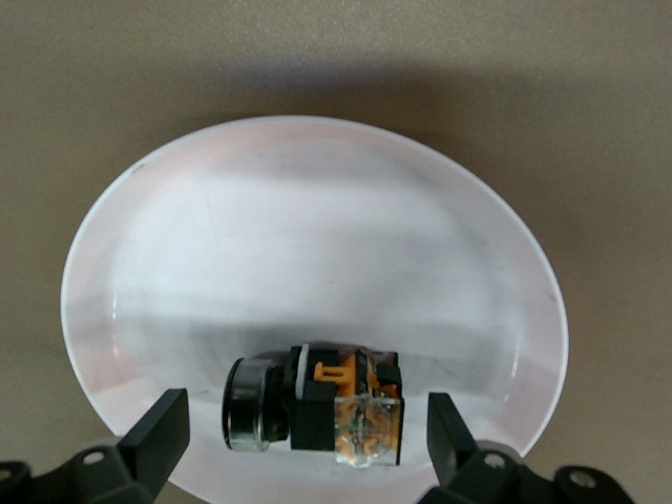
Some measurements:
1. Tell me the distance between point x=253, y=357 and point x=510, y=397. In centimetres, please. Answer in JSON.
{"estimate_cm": 10.6}
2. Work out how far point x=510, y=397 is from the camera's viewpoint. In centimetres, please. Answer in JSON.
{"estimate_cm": 16.0}
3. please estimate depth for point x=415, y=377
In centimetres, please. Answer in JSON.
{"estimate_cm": 16.9}
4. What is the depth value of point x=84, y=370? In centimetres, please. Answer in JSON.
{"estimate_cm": 16.1}
